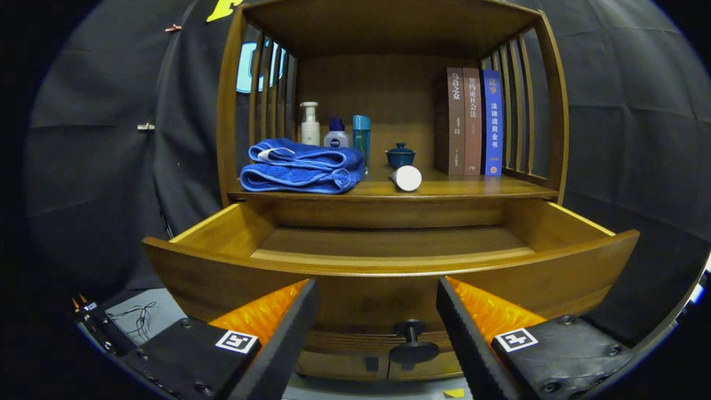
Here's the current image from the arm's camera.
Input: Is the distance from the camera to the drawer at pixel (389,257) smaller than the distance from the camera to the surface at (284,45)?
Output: yep
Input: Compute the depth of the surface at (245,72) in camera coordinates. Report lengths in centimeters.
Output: 88.2 centimeters
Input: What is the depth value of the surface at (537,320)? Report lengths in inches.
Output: 2.8 inches
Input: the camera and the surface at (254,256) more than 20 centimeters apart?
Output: yep
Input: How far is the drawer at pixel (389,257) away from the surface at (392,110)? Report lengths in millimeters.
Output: 450 millimeters
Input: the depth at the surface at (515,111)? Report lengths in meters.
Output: 0.393 meters
